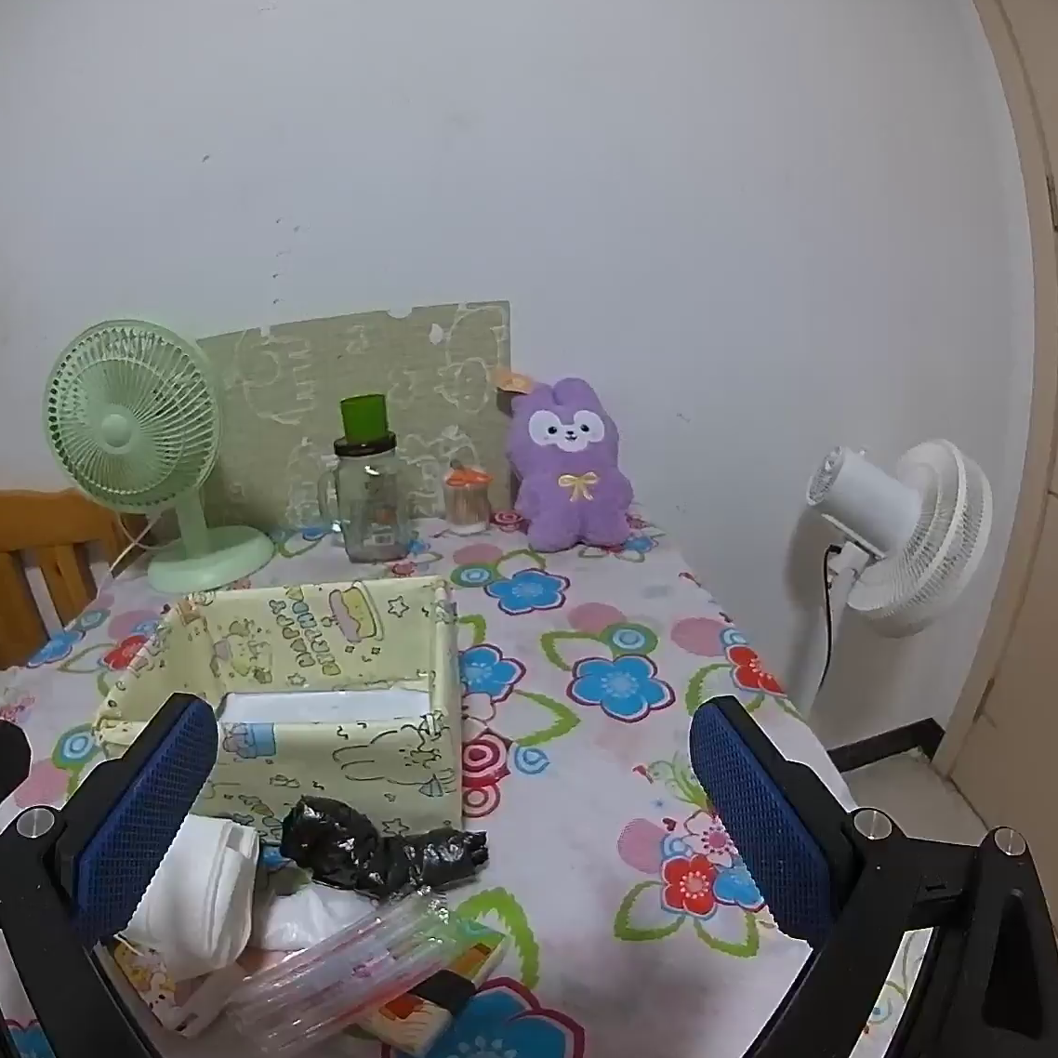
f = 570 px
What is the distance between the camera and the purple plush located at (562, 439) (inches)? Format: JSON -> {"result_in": 25.6}
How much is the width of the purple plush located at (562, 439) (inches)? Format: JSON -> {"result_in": 4.7}
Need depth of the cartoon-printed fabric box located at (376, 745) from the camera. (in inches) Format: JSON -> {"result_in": 10.0}
